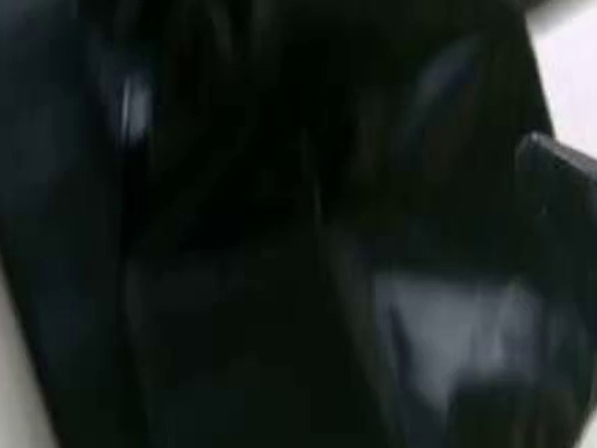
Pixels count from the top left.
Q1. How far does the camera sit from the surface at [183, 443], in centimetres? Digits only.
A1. 30.5

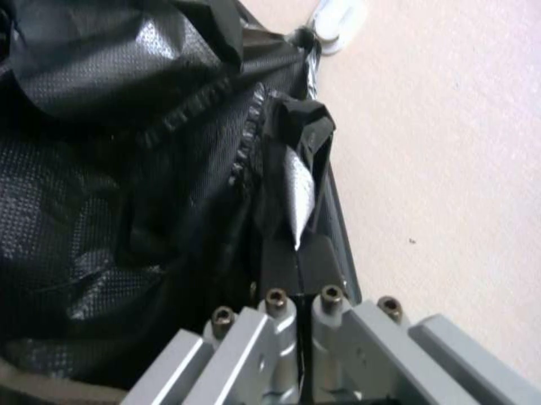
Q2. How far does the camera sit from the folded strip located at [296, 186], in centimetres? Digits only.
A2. 12.1

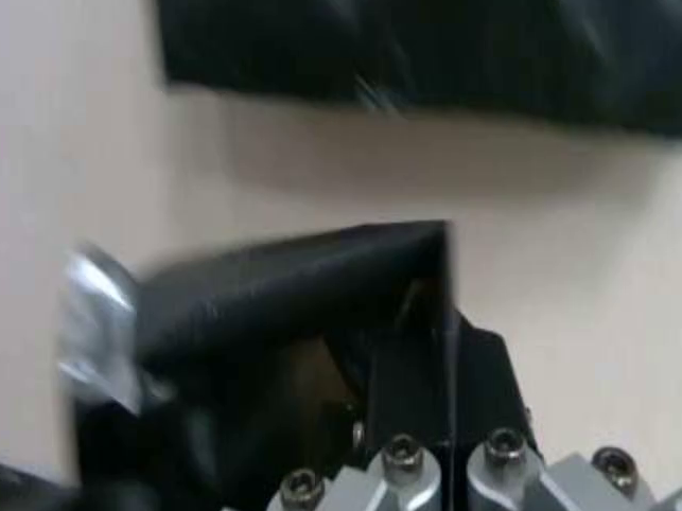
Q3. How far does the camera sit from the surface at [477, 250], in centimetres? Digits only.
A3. 33.5

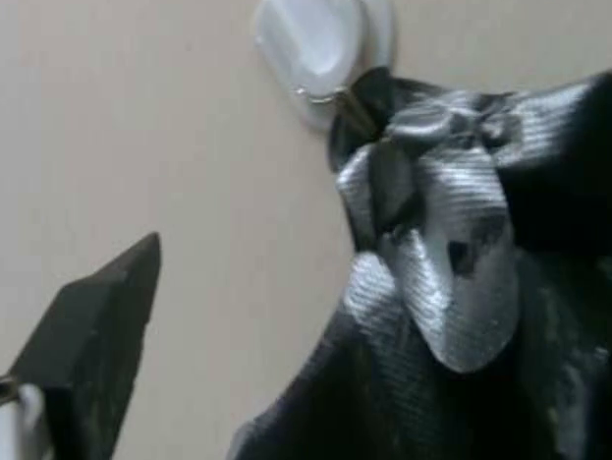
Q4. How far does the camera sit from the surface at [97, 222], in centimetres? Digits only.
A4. 25.4

